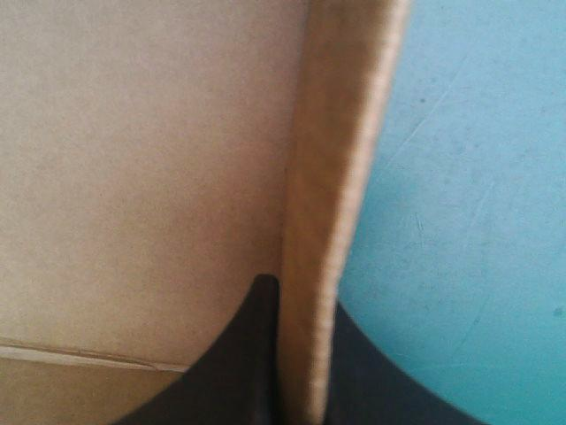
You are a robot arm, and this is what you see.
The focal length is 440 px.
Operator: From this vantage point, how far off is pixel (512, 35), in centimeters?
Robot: Approx. 19.3 cm.
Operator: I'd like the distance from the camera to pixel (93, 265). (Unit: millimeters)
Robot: Approx. 169 mm.
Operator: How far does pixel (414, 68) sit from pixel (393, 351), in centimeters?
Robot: Approx. 13.4 cm.
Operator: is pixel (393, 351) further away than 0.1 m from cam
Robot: Yep.
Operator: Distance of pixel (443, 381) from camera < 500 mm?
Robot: Yep.
